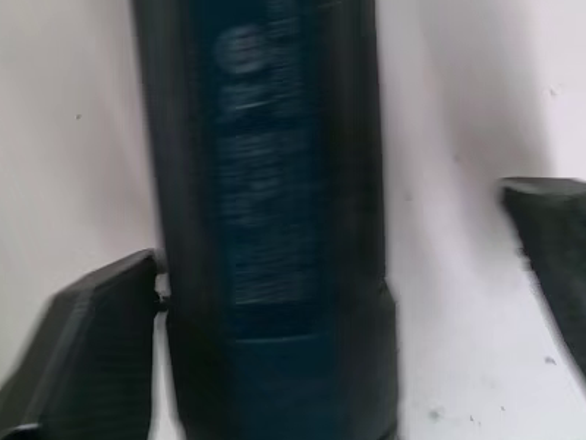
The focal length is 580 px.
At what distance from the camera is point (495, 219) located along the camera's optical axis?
0.11m

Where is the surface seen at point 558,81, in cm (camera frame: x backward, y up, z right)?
(-10.2, 2.5, 4.8)

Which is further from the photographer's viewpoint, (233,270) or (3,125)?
(3,125)

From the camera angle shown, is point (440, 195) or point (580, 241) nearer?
point (580, 241)

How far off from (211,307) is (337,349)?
0.75 inches

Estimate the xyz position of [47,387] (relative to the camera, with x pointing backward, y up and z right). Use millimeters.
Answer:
(-68, -20, -29)

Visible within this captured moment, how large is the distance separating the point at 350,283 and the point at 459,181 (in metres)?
0.04

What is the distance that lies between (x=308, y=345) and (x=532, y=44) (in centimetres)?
6.6

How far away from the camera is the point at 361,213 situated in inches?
3.19

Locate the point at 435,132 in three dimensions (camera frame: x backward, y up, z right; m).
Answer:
(-0.106, 0.016, 0.026)

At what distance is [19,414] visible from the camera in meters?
0.07

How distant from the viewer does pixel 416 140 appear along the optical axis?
4.20 inches

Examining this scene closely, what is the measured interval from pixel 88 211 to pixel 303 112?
0.06m

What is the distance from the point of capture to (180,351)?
9.0 cm

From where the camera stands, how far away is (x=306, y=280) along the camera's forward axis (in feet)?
0.26

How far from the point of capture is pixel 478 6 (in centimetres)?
10.0

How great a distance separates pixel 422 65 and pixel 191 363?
6.5 centimetres

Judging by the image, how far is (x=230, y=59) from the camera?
7.2cm

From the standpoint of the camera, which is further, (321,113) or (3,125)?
(3,125)

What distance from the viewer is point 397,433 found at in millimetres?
100
